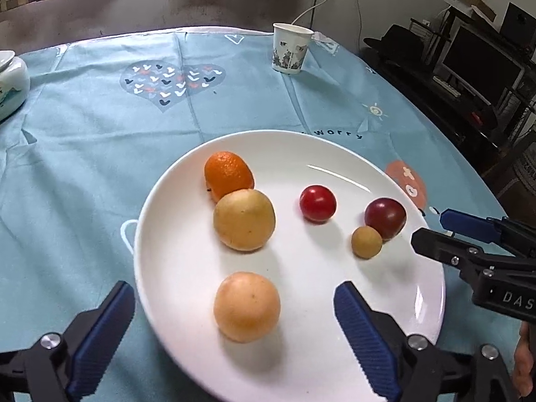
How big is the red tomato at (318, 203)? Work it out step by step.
Physical size ≈ 3.4 cm
Opposite edges: (318, 185), (318, 224)
Size in the image = 224 - 185 = 39 px
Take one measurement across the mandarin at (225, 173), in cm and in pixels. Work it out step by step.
Physical size ≈ 3.6 cm
Opposite edges: (205, 181), (247, 165)
Size in the image = sqrt((247 - 205)^2 + (181 - 165)^2) = 45 px
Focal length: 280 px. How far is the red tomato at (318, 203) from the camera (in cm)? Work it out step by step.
Distance from the camera = focal length * physical size / size in the image = 280 * 3.4 / 39 = 24.4 cm
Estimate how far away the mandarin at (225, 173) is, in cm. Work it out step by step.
Distance from the camera = focal length * physical size / size in the image = 280 * 3.6 / 45 = 22.4 cm
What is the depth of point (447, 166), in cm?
33.5
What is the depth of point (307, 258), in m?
0.22
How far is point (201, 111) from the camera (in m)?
0.35
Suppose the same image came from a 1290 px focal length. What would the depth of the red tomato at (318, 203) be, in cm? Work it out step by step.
Distance from the camera = focal length * physical size / size in the image = 1290 * 3.4 / 39 = 112.5 cm
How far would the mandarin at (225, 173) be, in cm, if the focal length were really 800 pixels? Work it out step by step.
Distance from the camera = focal length * physical size / size in the image = 800 * 3.6 / 45 = 64.0 cm
